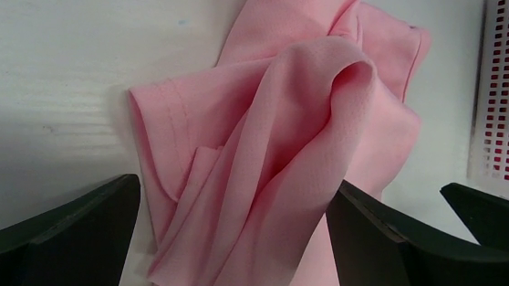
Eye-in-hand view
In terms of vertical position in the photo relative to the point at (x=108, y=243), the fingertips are further up.
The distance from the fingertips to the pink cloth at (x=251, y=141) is 2.4 centimeters.
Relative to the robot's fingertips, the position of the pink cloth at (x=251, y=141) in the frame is higher.
